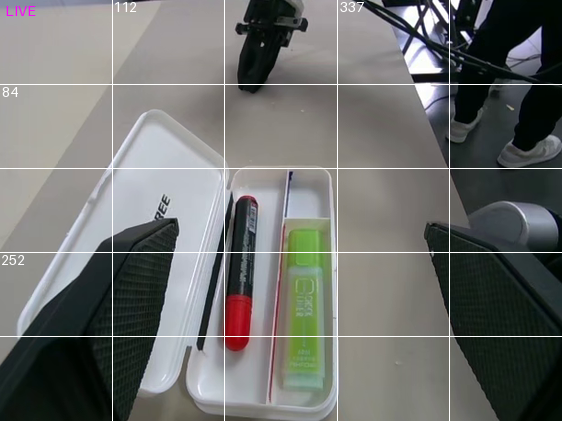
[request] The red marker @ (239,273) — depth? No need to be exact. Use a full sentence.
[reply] The camera sees the red marker @ (239,273) at a depth of 0.25 m.
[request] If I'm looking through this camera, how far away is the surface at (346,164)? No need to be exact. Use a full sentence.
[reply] The surface at (346,164) sits 0.34 m from the camera.
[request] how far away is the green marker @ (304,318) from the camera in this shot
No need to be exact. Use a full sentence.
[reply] The camera depth at the green marker @ (304,318) is 0.23 m.
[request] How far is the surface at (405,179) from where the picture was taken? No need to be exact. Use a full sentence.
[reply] The surface at (405,179) has a depth from the camera of 0.32 m.
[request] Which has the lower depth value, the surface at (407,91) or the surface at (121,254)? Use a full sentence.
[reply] The surface at (407,91) and the surface at (121,254) differ in depth, and the closer of them is the surface at (121,254).
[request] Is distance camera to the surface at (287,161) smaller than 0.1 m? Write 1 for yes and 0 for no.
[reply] 0
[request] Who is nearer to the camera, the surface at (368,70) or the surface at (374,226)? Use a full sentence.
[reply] The surface at (368,70) and the surface at (374,226) differ in depth, and the closer of them is the surface at (374,226).
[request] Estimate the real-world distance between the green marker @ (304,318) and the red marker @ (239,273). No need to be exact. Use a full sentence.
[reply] Going straight from the green marker @ (304,318) to the red marker @ (239,273) covers 0.05 m.
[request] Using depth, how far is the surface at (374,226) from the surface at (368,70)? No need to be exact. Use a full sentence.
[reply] distance from the surface at (374,226) to the surface at (368,70) is roughly 0.24 m
